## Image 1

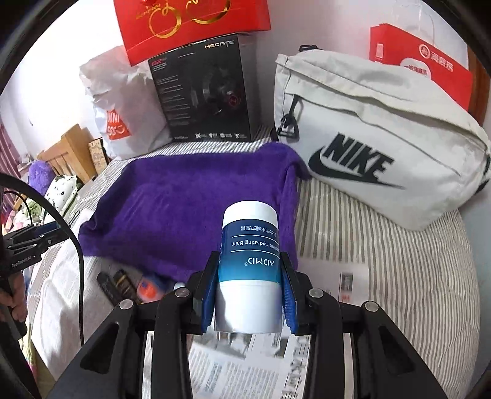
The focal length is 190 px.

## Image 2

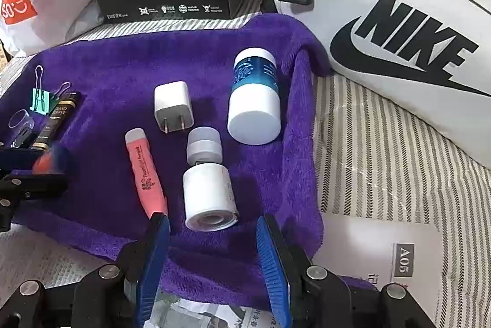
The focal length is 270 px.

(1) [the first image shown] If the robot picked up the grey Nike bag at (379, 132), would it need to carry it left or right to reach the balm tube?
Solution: left
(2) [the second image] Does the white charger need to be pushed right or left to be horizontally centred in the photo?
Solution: right
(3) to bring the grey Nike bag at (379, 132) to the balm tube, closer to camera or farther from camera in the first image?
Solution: closer
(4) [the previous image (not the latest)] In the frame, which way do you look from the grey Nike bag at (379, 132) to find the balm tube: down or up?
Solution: down
